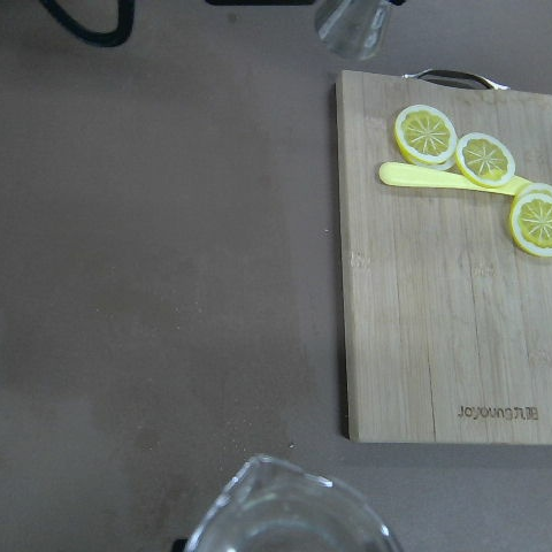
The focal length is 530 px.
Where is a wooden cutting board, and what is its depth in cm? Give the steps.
Pixel: (473, 334)
Opposite edges: (466, 89), (477, 442)
Size in the image = sqrt((477 - 466)**2 + (442 - 89)**2) = 353 px
Real size ~ 32.2 cm
Distance = focal length * real size / size in the image = 530 * 32.2 / 353 = 48.3 cm
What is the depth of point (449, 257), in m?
0.46
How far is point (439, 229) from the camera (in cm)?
46.2
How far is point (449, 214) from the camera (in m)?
0.47
